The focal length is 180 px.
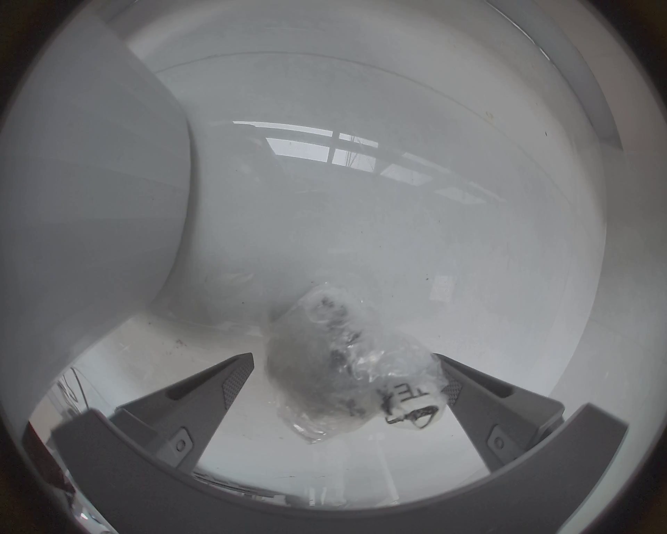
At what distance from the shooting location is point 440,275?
4.86 inches

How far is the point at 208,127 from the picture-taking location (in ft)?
0.281

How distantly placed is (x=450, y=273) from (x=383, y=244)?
0.062 metres

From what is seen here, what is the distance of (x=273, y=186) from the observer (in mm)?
100

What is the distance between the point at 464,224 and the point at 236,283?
170 mm

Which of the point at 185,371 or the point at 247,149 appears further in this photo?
the point at 185,371

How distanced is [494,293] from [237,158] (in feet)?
0.778

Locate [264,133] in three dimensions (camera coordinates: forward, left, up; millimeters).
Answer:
(92, 43, 82)

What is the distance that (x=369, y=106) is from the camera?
0.094m

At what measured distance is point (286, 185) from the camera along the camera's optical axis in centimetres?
10.0

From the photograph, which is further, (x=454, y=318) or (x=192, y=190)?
(x=454, y=318)

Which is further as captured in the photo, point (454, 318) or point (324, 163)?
point (454, 318)

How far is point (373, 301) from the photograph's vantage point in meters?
0.120

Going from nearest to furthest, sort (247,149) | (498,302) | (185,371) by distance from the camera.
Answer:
(247,149)
(185,371)
(498,302)

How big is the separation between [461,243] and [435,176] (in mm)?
55

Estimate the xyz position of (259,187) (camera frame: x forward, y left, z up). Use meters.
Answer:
(0.099, 0.045, 0.048)

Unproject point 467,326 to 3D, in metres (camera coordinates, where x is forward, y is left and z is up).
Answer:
(0.138, -0.124, -0.055)

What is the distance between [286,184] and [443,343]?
0.176 meters

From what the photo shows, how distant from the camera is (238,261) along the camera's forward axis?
0.105 metres

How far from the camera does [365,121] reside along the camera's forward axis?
0.097 meters

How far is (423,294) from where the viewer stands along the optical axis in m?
0.124

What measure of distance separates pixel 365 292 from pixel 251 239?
8.1 cm

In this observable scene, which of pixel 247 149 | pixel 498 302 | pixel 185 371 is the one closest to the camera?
pixel 247 149
